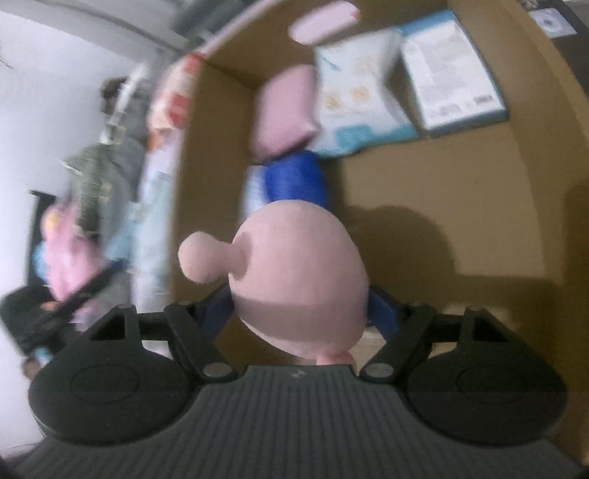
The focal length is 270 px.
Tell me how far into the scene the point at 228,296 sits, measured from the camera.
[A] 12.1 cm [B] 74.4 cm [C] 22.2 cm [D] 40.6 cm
A
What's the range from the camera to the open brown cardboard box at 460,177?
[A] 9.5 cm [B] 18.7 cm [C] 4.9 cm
B
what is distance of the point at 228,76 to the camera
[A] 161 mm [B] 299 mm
B
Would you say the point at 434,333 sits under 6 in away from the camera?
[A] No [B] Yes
B
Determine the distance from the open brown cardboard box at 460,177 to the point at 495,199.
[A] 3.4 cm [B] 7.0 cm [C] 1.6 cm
A
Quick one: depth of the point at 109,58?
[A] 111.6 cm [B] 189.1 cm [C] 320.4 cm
B
